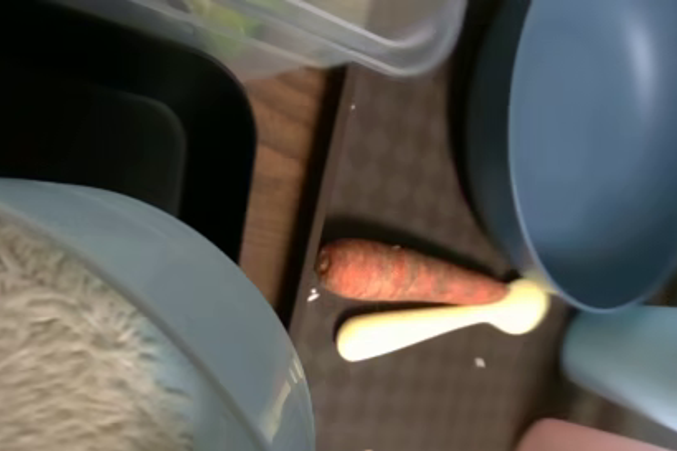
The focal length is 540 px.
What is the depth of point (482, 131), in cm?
24.8
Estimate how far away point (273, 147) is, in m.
0.229
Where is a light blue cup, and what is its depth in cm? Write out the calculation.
Position in the image: (664, 357)
Endpoints: (654, 419), (664, 307)
Size in the image = sqrt((664 - 654)^2 + (419 - 307)^2) = 112 px
Physical size: about 6.6 cm
Distance = focal length * physical size / size in the image = 540 * 6.6 / 112 = 31.8 cm
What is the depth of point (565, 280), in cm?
31.2
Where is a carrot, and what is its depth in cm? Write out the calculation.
Position in the image: (370, 271)
Endpoints: (411, 299), (414, 251)
Size in the image = sqrt((414 - 411)^2 + (299 - 251)^2) = 48 px
Physical size: about 2.2 cm
Distance = focal length * physical size / size in the image = 540 * 2.2 / 48 = 24.8 cm
